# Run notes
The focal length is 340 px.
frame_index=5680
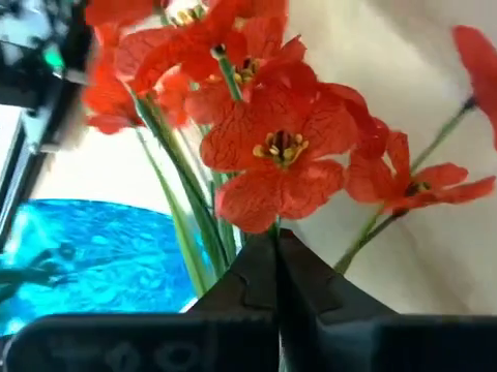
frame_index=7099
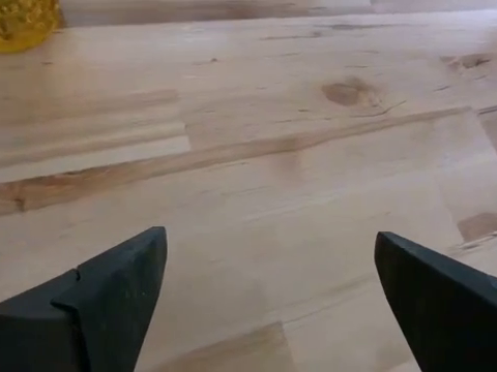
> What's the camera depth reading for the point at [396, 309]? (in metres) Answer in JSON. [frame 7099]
{"answer_m": 0.095}
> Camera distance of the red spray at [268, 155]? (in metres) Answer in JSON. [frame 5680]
{"answer_m": 0.094}
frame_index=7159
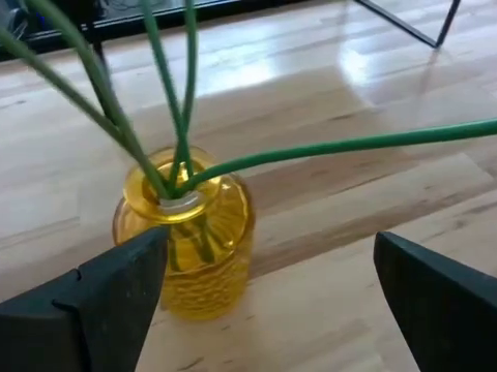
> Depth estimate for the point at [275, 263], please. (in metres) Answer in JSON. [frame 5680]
{"answer_m": 0.081}
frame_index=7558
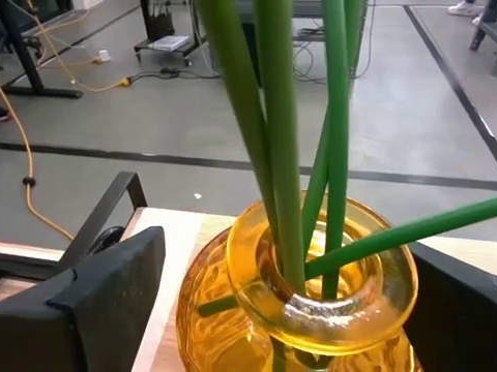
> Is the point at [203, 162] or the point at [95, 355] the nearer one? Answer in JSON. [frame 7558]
{"answer": "point at [95, 355]"}
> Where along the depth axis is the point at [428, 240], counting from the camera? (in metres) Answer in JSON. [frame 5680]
{"answer_m": 0.126}
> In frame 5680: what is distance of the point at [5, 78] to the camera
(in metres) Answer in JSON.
{"answer_m": 0.326}
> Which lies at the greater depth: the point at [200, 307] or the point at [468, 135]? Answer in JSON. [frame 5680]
{"answer": "point at [468, 135]"}
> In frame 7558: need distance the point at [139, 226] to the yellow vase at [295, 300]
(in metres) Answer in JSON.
{"answer_m": 0.156}
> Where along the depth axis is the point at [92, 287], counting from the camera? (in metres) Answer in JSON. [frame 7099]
{"answer_m": 0.065}
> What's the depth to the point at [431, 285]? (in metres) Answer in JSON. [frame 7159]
{"answer_m": 0.080}
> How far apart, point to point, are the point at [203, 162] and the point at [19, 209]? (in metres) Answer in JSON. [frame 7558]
{"answer_m": 0.984}
